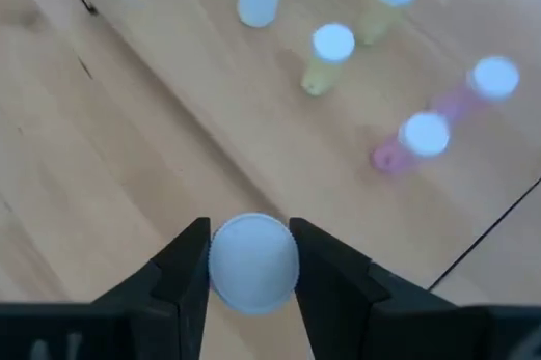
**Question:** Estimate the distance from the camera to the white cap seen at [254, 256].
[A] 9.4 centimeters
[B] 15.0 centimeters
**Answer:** A

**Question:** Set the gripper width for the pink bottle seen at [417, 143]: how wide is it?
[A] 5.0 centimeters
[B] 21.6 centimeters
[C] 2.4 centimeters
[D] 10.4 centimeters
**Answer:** C

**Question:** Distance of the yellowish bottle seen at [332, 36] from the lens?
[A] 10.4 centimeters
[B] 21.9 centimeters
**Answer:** B

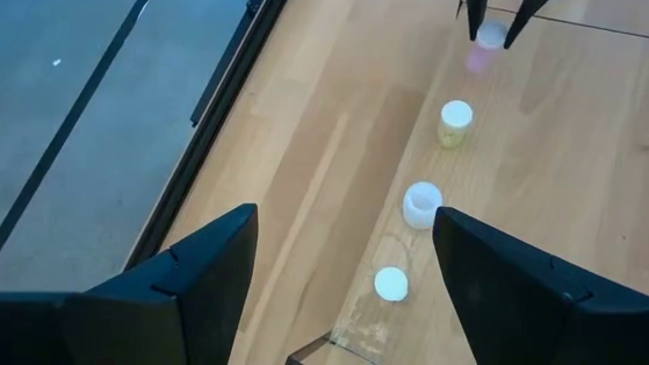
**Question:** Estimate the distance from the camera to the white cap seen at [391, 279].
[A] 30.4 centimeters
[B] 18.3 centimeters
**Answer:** A

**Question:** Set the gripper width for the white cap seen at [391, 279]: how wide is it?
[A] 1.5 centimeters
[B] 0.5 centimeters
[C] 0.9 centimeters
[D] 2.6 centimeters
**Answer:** D

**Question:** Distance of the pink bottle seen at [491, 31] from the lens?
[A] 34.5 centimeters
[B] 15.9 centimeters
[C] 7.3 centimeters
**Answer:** A

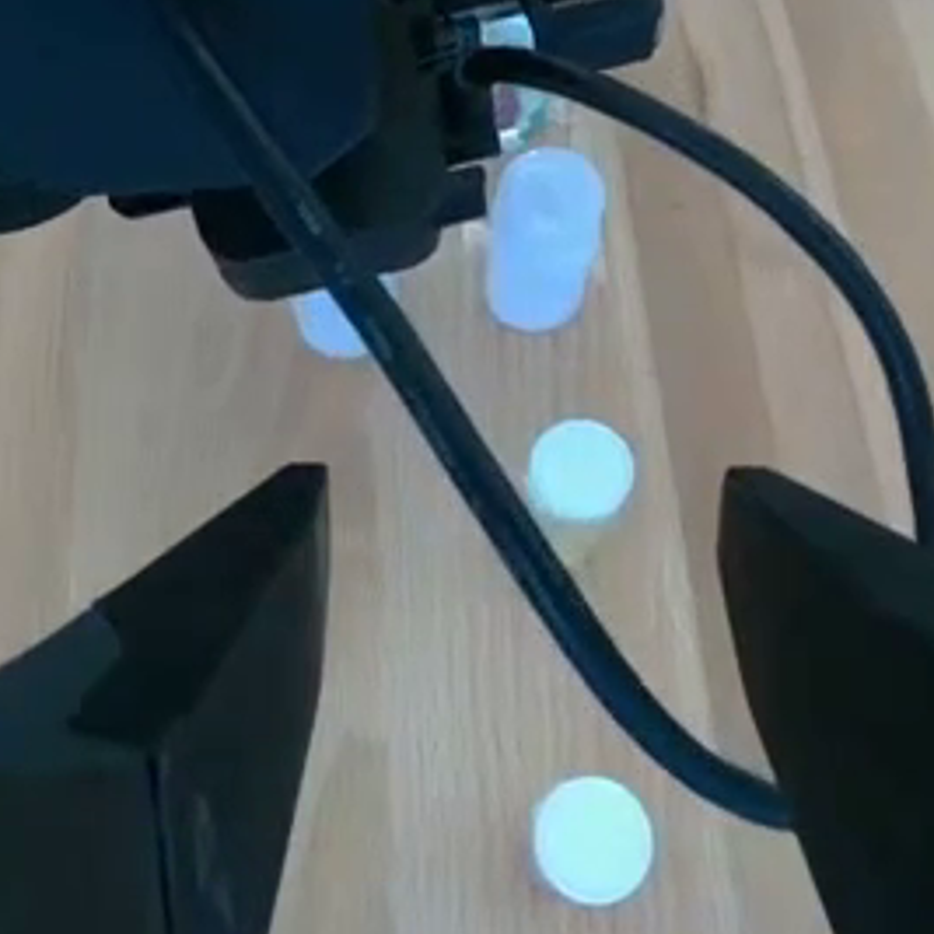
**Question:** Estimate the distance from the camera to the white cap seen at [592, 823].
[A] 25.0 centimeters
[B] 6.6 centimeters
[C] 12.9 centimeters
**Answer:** A

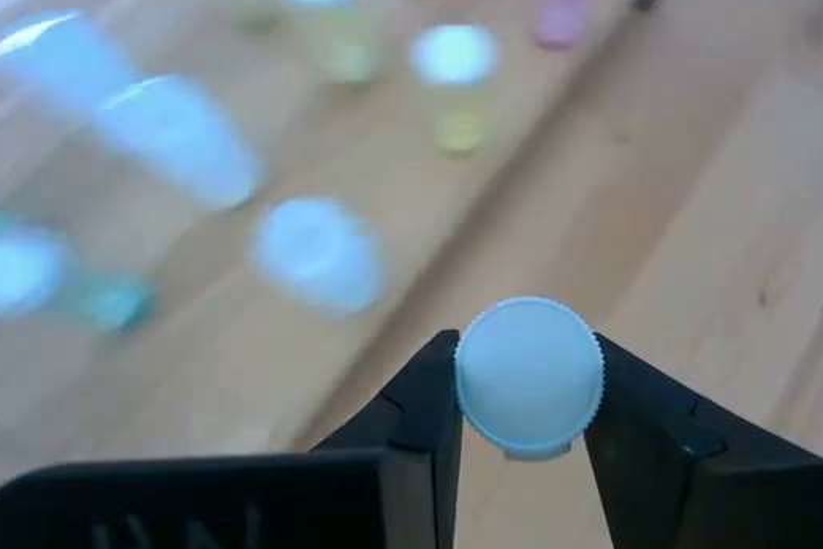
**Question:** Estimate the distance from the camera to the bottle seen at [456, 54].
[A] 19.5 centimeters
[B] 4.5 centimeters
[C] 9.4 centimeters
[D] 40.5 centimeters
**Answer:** A

